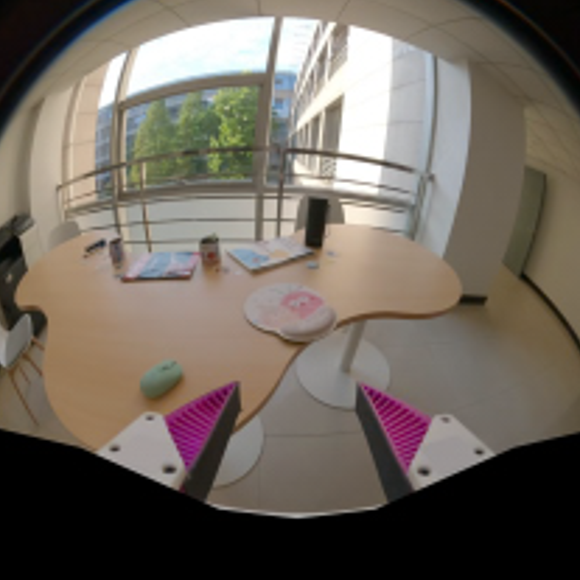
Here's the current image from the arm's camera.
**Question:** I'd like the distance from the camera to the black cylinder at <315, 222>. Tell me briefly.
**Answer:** About 95.3 cm.

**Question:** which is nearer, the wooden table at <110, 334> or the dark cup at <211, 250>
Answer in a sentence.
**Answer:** The wooden table is closer.

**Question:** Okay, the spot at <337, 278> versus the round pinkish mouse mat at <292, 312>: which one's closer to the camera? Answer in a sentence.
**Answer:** The nearer one is the round pinkish mouse mat at <292, 312>.

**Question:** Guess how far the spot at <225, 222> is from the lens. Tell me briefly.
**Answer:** Roughly 214.9 cm.

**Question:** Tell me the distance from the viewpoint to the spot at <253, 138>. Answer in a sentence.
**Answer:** It's about 171.8 cm away.

